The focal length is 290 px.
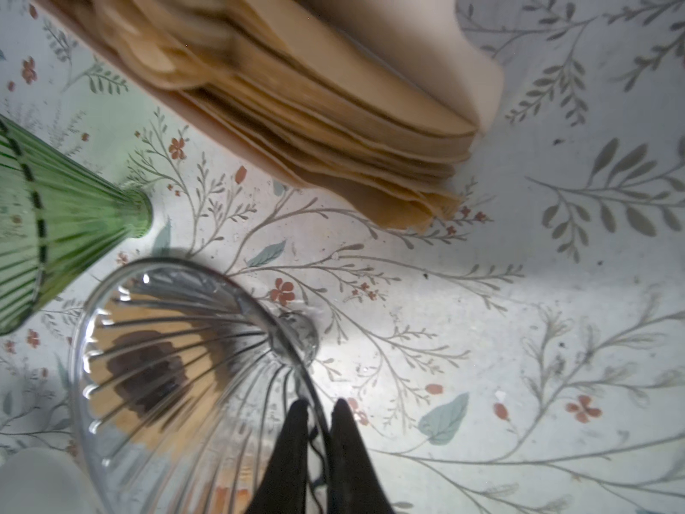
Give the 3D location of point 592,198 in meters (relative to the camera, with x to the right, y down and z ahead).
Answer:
(0.103, -0.023, 0.128)

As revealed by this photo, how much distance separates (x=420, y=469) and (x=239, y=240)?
6.19 inches

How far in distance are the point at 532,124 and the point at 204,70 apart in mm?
132

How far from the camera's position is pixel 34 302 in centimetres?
10.7

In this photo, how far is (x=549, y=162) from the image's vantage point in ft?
0.424

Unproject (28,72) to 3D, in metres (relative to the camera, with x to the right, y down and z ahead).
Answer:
(-0.230, -0.127, 0.191)

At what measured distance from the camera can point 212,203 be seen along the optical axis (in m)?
0.170

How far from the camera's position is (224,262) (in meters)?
0.174

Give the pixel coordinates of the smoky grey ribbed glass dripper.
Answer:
(173, 364)

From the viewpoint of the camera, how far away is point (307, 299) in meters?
0.165

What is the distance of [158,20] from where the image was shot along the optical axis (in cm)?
5.2

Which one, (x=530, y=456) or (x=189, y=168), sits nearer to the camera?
(x=530, y=456)

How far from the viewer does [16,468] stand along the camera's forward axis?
0.677ft

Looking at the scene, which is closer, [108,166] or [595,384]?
[595,384]

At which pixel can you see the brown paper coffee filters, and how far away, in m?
(302, 103), 0.069 m

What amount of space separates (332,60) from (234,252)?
127 millimetres

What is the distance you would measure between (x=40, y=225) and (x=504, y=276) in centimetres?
19.2

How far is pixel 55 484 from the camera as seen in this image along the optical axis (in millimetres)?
213
